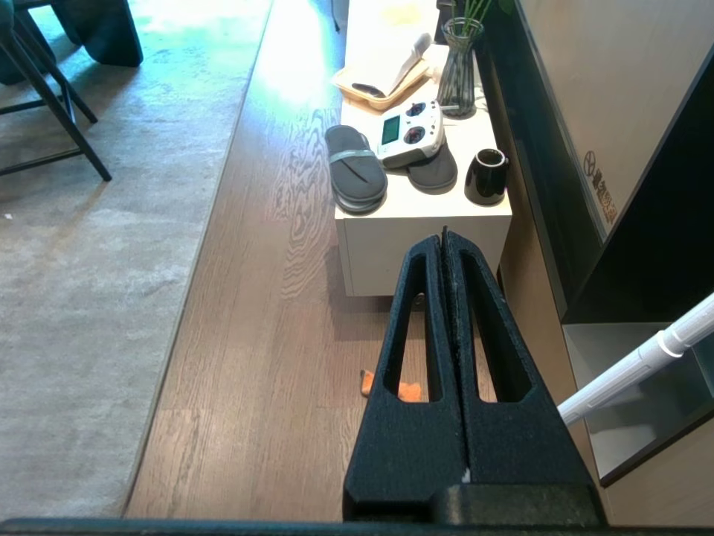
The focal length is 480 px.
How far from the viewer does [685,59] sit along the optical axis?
499 mm

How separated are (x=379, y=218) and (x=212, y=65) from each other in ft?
5.089

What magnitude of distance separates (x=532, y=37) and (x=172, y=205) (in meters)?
1.218

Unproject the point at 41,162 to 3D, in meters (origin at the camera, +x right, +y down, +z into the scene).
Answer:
(-1.028, -0.343, 1.607)

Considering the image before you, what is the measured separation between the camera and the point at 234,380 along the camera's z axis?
1.236m

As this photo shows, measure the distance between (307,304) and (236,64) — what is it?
1.347 m

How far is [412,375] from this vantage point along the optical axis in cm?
122.8

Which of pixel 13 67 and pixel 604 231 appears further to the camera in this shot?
pixel 13 67

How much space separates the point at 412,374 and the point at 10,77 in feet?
6.856

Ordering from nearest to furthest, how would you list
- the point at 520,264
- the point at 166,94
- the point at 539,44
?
the point at 539,44 < the point at 520,264 < the point at 166,94

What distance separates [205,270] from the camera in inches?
57.15

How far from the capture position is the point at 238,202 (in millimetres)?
1619

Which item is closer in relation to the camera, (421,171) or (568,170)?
(568,170)

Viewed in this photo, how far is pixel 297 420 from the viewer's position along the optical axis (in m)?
1.159

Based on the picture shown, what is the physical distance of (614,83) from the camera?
0.657m

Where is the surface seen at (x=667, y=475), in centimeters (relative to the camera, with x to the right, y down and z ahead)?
(42.1, 28.3, 59.7)

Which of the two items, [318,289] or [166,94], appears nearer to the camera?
[318,289]

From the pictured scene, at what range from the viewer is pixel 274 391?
3.965 feet

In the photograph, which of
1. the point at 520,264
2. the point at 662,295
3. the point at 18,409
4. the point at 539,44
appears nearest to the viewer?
the point at 662,295

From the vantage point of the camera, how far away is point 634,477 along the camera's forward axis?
26.37 inches

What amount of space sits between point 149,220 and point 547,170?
1251 mm

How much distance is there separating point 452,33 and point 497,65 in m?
0.238

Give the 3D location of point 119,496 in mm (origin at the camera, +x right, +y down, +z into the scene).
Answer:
(-527, 507, 1078)
